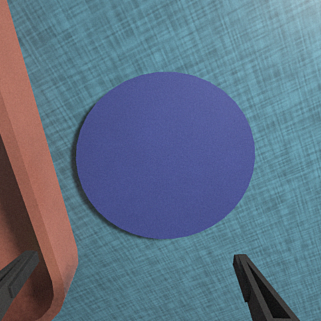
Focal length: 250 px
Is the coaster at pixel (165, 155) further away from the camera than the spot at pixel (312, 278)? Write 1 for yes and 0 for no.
0
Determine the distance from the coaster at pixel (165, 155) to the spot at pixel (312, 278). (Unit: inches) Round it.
Best guess: 6in.
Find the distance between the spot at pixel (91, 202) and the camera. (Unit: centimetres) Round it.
Somewhere near 16cm.
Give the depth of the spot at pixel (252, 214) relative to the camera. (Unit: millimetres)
Roughly 160mm from the viewpoint.
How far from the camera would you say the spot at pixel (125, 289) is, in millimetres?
Maybe 182mm.
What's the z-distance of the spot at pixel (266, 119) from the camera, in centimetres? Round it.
The depth is 14cm.
